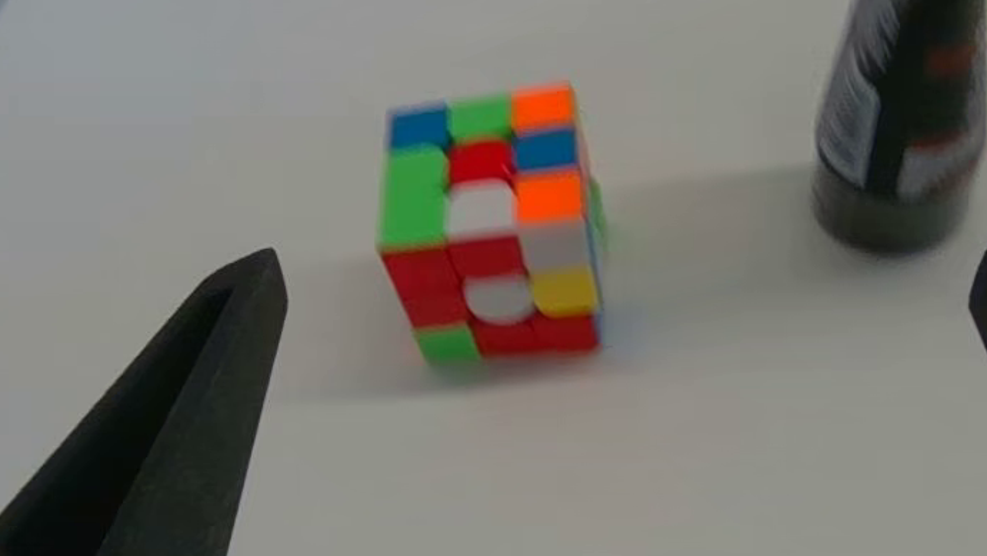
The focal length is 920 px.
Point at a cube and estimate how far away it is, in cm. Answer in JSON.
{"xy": [490, 203], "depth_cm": 24.4}
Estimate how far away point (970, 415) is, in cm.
24.7
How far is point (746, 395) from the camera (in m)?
0.261
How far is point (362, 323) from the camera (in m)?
0.300
